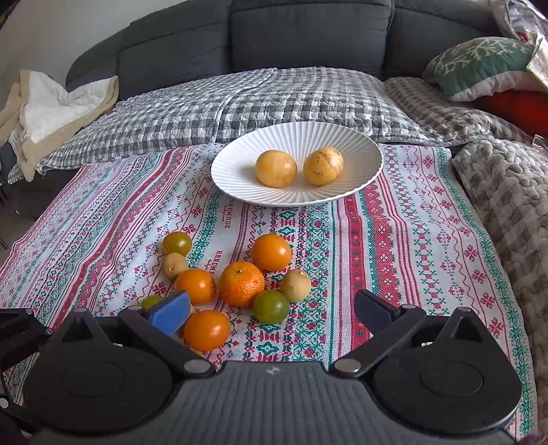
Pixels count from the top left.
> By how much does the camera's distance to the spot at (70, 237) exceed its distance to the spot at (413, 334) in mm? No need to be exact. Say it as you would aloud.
two hundred forty-two millimetres
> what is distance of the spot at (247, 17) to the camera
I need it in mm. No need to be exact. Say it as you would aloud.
six hundred ninety-one millimetres
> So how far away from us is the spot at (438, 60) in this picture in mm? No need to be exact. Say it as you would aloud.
four hundred six millimetres
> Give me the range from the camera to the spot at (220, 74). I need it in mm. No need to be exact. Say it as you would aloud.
eight hundred thirty millimetres
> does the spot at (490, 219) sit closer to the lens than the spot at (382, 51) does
yes
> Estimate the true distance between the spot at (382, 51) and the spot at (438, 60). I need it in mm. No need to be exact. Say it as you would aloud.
three hundred millimetres
